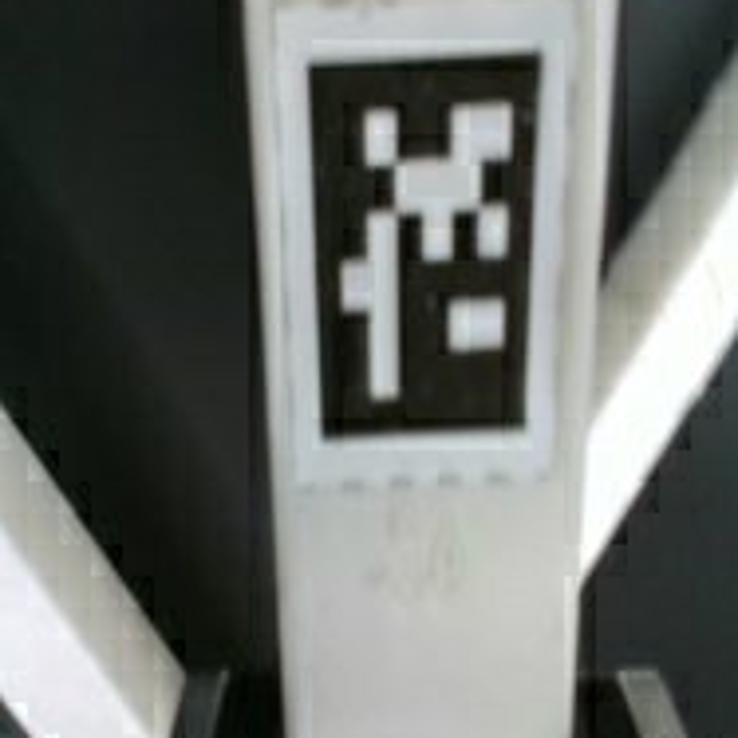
1. Pixel (633, 155) vs pixel (61, 605), which is nearer the lens?
Pixel (61, 605)
2. how far between pixel (155, 1) and pixel (242, 222)
In inches, please.
1.6 in
3. Give me the range from the camera to pixel (128, 65). In inches, please.
6.9 in
4. From the camera's point of view, is pixel (155, 1) more than 3 in away?
Yes
5. Please compute the straight-line distance between pixel (159, 416) and pixel (61, 605). In inches, please.
1.6 in
6. Give me the range from the camera to pixel (120, 5). In inches, please.
6.8 in
